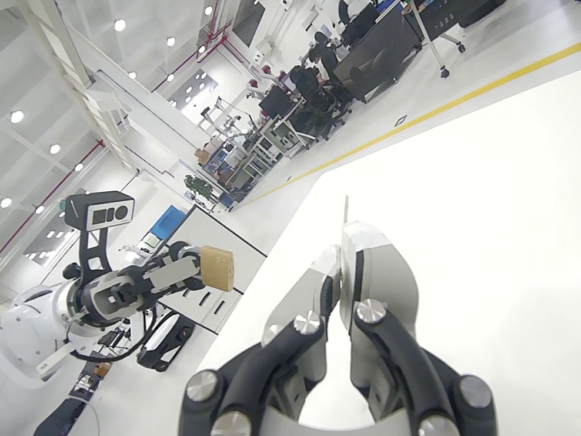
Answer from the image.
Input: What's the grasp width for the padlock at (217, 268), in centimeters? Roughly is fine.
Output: 4 cm.
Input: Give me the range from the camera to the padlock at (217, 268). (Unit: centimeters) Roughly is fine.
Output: 29 cm.
